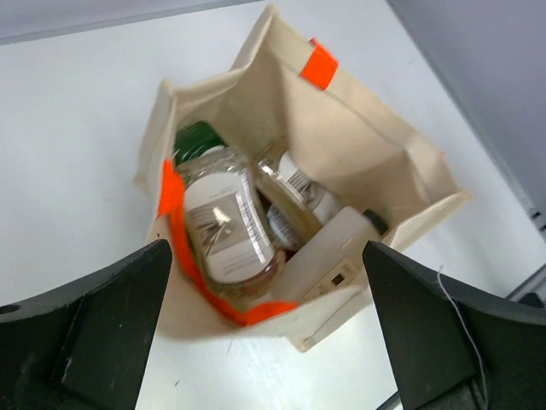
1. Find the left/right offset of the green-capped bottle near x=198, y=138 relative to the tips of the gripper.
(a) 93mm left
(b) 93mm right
(a)
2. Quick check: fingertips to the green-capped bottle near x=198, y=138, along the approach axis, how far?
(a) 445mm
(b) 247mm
(b)
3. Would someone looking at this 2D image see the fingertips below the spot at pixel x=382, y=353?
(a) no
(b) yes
(a)
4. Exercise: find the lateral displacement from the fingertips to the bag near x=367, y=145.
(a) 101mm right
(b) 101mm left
(a)
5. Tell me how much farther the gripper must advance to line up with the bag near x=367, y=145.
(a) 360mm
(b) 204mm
(b)
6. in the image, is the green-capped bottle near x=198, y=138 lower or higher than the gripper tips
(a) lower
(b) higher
(b)
